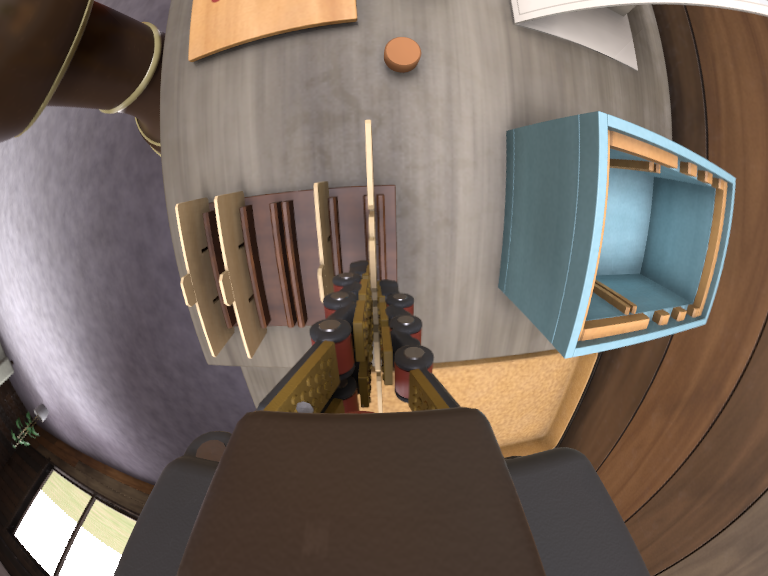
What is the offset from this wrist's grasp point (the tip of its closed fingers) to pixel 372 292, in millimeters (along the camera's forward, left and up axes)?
(-2, 1, 8)

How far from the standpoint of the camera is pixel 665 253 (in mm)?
234

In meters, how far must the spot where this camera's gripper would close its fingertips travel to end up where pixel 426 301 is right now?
0.146

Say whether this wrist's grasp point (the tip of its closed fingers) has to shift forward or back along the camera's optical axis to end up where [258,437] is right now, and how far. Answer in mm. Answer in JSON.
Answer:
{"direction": "back", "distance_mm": 141}

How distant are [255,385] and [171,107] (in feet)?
1.405

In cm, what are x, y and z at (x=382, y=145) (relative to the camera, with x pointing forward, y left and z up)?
(24.4, 0.1, 13.0)

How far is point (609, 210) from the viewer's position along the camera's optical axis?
0.252 meters

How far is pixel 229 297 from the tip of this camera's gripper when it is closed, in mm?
134

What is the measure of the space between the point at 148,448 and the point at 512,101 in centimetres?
295.3

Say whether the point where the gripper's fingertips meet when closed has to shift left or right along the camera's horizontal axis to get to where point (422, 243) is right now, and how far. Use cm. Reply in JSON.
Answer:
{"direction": "right", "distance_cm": 4.3}

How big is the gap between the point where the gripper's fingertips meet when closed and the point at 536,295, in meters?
0.141

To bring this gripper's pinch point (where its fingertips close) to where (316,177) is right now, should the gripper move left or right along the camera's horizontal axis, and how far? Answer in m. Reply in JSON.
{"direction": "left", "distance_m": 0.058}

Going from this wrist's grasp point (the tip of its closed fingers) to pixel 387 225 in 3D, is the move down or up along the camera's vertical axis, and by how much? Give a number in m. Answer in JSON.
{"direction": "up", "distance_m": 0.068}

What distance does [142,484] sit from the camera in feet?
6.123

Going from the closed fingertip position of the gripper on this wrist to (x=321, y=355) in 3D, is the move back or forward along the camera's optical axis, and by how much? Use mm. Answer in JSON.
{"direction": "back", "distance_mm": 83}

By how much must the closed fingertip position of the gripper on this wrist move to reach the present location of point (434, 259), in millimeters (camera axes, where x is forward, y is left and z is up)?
(119, -56, 39)

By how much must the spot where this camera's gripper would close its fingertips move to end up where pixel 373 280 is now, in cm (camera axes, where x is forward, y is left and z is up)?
(-2.0, 0.0, 1.4)

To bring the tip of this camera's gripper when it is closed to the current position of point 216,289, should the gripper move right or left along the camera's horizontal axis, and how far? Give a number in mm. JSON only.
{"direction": "left", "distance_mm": 167}

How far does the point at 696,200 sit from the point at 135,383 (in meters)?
2.375

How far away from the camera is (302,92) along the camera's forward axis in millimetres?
221
